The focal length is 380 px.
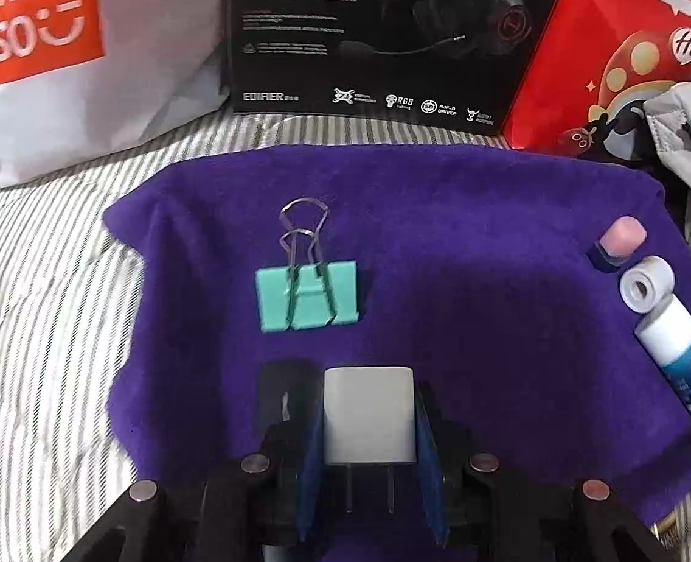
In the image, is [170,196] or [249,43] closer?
[170,196]

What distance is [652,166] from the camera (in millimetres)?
239

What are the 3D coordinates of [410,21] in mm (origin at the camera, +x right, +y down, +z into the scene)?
(39, -168, 196)

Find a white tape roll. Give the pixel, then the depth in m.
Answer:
[644,285], 0.176 m

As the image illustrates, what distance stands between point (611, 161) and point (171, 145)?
14.00 inches

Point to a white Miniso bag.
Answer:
(45, 20)

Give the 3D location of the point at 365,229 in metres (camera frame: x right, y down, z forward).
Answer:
(0.010, -0.027, 0.193)

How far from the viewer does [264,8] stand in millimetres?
186

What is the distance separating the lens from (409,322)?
0.167 meters

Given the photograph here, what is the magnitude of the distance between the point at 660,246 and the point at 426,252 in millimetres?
193

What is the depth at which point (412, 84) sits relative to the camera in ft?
0.778

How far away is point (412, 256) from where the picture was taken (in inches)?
7.42

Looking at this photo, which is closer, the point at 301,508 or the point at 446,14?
the point at 301,508

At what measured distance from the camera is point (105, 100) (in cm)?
16.9

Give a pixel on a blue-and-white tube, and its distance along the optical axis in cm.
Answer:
(677, 355), 14.5 cm

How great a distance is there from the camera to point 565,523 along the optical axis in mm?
57

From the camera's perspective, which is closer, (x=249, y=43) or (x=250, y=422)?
(x=250, y=422)

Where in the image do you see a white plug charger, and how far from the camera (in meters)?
(368,416), 0.106 meters

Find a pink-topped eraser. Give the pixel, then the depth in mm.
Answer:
[623, 236], 178 mm

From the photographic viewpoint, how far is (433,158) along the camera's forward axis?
190mm

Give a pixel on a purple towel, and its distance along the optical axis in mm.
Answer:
(465,251), 194 mm

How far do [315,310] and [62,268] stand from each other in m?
0.154

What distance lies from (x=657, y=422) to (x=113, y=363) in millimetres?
289
